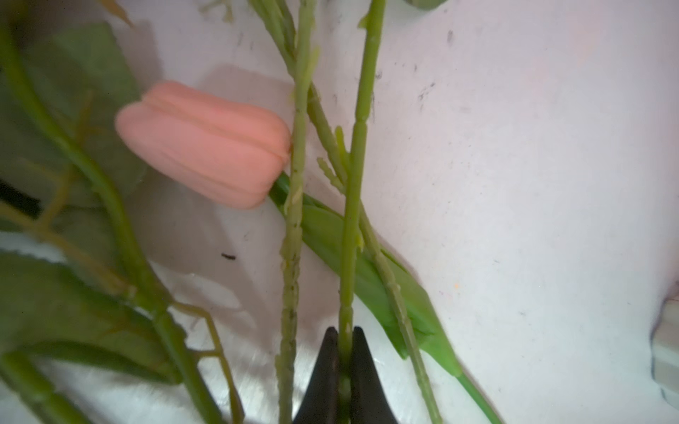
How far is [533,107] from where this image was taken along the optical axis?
127 millimetres

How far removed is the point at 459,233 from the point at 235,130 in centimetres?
10.7

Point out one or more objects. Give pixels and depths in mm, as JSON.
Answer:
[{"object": "pink bud", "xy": [205, 147], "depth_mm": 66}]

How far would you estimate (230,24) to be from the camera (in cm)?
8.9

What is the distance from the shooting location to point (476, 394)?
0.396 ft

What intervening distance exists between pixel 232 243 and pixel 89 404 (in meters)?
0.071

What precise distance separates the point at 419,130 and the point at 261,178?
0.250 feet

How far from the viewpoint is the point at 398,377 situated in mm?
114

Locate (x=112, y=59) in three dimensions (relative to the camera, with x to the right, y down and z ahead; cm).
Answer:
(-7.3, -4.4, 7.5)

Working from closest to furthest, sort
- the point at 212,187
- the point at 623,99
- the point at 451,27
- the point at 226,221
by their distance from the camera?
the point at 212,187 → the point at 226,221 → the point at 451,27 → the point at 623,99

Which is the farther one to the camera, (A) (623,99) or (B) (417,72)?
(A) (623,99)

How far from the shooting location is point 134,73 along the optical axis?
82 mm

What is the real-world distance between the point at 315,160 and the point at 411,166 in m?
0.045

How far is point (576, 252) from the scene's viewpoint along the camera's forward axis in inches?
5.37

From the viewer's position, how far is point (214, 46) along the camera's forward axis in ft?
0.288

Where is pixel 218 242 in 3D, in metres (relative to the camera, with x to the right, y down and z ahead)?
(-0.049, 0.013, 0.094)

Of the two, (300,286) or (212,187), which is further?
(300,286)

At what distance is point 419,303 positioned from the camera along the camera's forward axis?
3.99 inches
